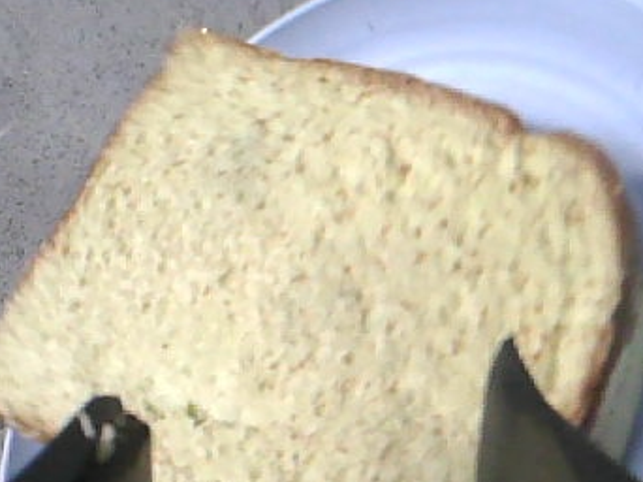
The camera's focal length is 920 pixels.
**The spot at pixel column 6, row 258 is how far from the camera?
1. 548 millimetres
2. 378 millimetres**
2. 378 millimetres

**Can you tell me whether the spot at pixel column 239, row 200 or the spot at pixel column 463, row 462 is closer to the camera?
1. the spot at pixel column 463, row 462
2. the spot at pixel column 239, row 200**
1. the spot at pixel column 463, row 462

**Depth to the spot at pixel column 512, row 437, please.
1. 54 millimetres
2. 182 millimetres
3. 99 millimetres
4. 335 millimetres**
3. 99 millimetres

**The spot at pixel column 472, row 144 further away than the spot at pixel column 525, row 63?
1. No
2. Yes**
1. No

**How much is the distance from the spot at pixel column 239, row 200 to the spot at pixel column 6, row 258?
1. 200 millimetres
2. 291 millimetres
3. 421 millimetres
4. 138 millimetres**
1. 200 millimetres

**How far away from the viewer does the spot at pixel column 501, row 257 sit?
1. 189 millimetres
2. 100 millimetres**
1. 189 millimetres

